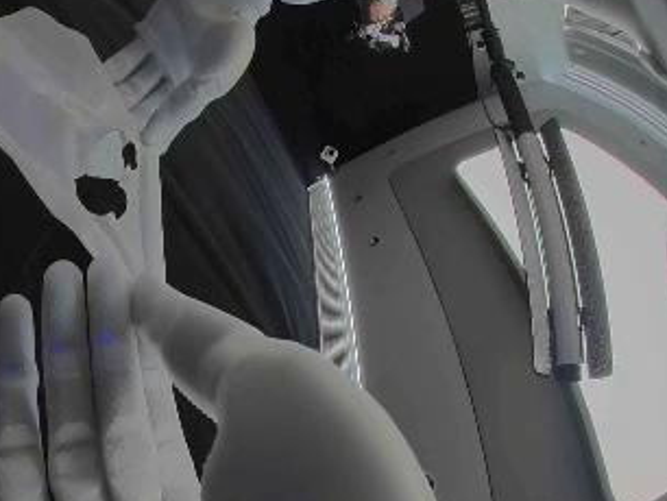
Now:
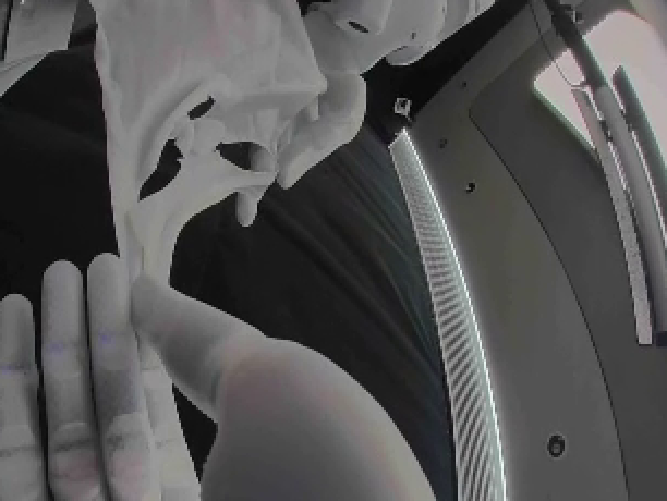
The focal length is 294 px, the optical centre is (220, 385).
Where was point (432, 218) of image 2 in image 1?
[333, 260]
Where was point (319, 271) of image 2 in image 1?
[201, 260]
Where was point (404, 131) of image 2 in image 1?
[325, 177]
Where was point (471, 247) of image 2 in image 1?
[366, 293]
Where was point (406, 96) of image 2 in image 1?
[335, 147]
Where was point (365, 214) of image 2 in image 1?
[266, 230]
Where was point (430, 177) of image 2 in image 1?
[340, 224]
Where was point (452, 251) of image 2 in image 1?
[346, 293]
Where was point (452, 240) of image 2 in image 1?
[348, 284]
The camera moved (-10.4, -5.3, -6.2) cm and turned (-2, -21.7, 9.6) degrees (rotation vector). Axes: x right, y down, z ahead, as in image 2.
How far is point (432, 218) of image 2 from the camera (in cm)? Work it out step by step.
In image 1: (333, 260)
Lens distortion: too large to triangulate
Depth ≈ 153.4 cm
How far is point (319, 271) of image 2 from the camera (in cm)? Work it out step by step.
In image 1: (201, 260)
Lens distortion: too large to triangulate
Depth ≈ 87.3 cm
